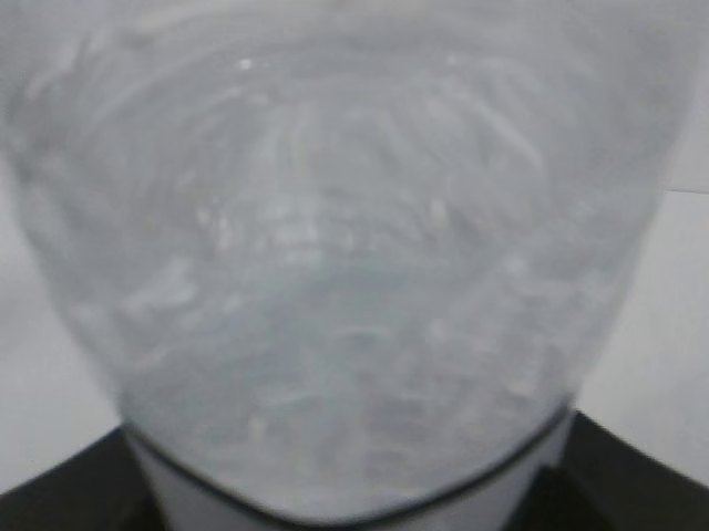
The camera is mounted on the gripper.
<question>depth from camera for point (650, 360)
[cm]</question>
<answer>34.5 centimetres</answer>
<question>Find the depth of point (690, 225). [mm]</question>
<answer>451 millimetres</answer>
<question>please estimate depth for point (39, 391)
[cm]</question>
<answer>36.0 centimetres</answer>
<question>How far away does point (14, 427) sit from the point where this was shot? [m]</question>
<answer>0.337 metres</answer>
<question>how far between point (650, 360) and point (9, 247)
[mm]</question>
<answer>516 millimetres</answer>
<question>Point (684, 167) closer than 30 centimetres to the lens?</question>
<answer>no</answer>
